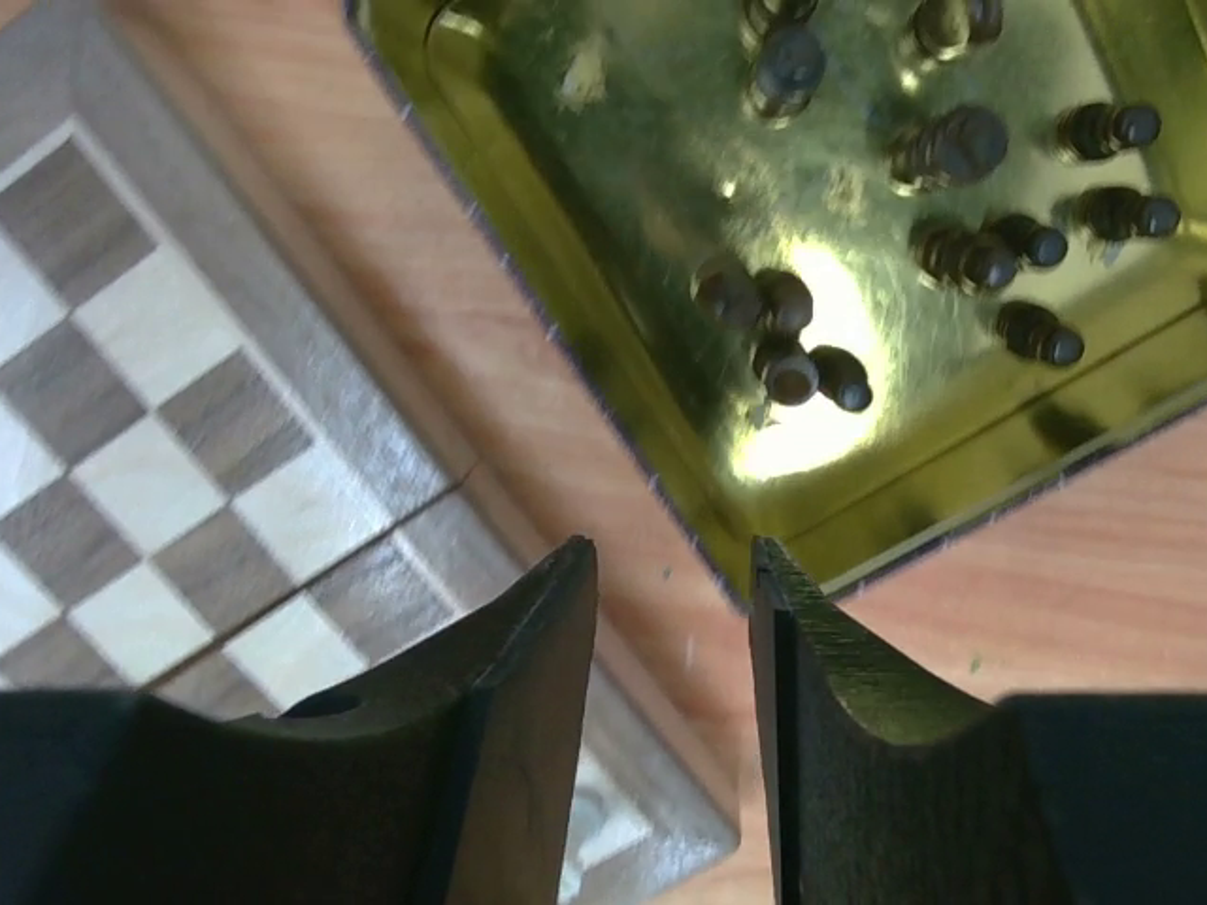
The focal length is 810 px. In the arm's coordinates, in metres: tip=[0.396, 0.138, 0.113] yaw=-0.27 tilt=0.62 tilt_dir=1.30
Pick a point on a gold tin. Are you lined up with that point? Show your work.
Gold tin: pixel (574, 98)
Going straight down, the gripper lands at: (678, 485)
Offset right in the picture: about -0.028 m
Offset up in the picture: about 0.091 m
Picture right, in the arm's axes = (cos(yaw), sin(yaw)) = (cos(-0.27), sin(-0.27)) = (0.964, -0.267)
Picture up, in the arm's axes = (-sin(yaw), cos(yaw)) = (0.267, 0.964)
Move = offset right * picture right + offset up * picture up = -0.028 * (0.964, -0.267) + 0.091 * (0.267, 0.964) = (-0.003, 0.095) m
Target = tip + move = (0.396, 0.138) + (-0.003, 0.095) = (0.393, 0.233) m
Length of the move = sqrt((-0.003)^2 + 0.095^2) = 0.095 m
Lined up (within 0.02 m)? 0.095 >= 0.02, so no
